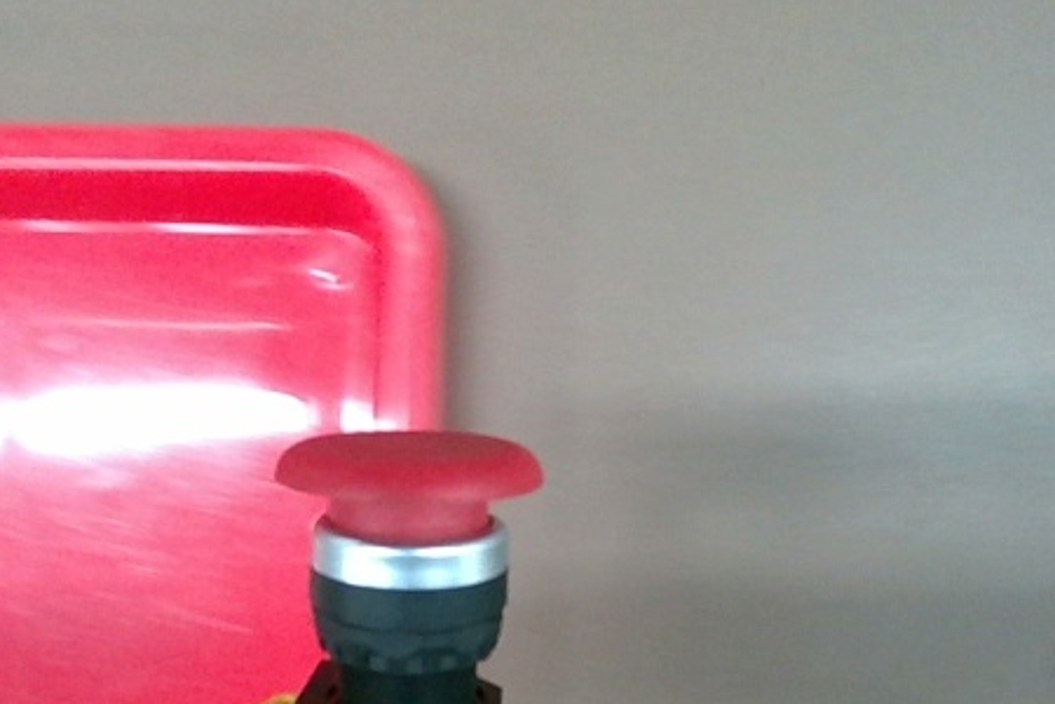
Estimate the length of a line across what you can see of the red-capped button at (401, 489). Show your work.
Real span ≈ 3.4 cm
Edges: (296, 489), (535, 489)
Span in the image = 535 - 296 = 239 px
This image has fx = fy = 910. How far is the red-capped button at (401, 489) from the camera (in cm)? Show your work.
Depth = focal length · real span / span in the image = 910 · 3.4 / 239 = 12.9 cm
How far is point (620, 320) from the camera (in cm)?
30.7
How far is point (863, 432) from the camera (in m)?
0.307
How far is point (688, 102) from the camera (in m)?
0.304
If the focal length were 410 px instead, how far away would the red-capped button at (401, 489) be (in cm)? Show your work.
Depth = focal length · real span / span in the image = 410 · 3.4 / 239 = 5.8 cm
